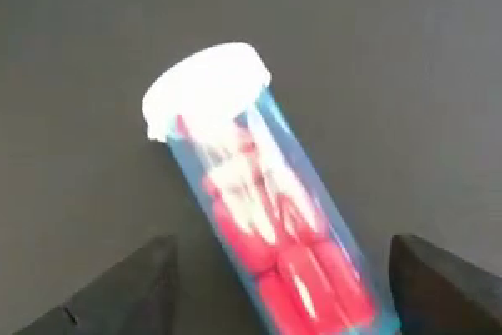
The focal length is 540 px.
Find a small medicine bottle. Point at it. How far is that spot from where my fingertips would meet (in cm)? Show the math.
Where the fingertips would meet: pixel (299, 261), depth ≈ 10.9 cm
Small medicine bottle: pixel (274, 234), depth ≈ 10.1 cm
Ahead = object depth - fingertip depth = 10.1 - 10.9 = -0.8 cm
Right of the fingertips ≈ -0.5 cm
Down from the fingertips ≈ -0.6 cm
Straight-line distance = sqrt(ahead^2 + right^2 + down^2) = sqrt((-0.8)^2 + (-0.5)^2 + (-0.6)^2) = 1.1 cm
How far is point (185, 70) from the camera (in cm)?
10.7
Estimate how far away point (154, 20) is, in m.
0.139
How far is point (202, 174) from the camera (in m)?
0.106
